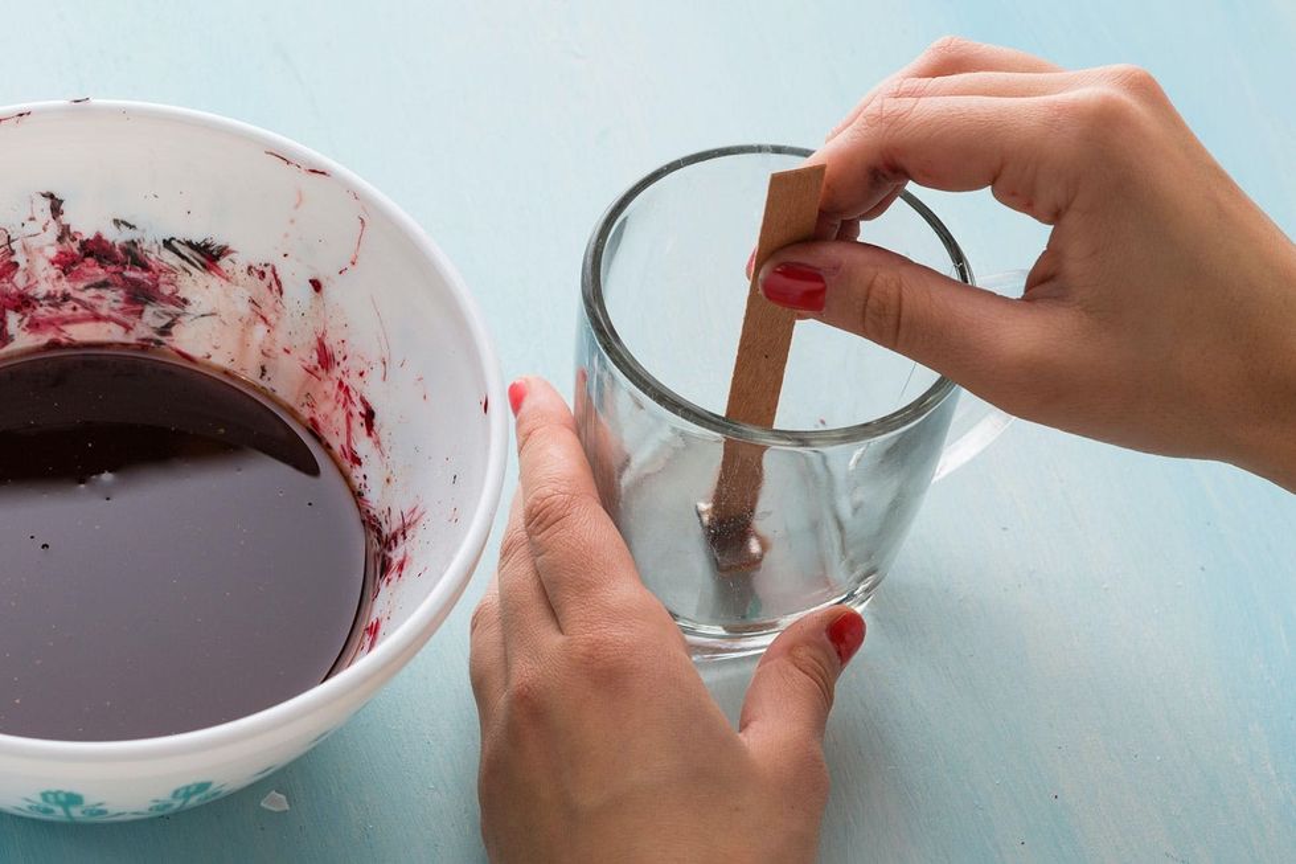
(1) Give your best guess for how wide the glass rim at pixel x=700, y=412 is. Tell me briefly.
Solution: About 8.1 centimetres, judging by the image.
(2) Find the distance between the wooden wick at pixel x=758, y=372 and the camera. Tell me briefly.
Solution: Roughly 47.4 centimetres.
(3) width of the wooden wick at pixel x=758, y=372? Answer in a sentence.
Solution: It measures about 1.1 centimetres.
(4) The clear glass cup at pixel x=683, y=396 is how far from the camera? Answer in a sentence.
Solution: That's 54.0 centimetres.
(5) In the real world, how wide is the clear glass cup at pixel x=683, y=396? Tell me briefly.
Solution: Something like 9.6 centimetres.
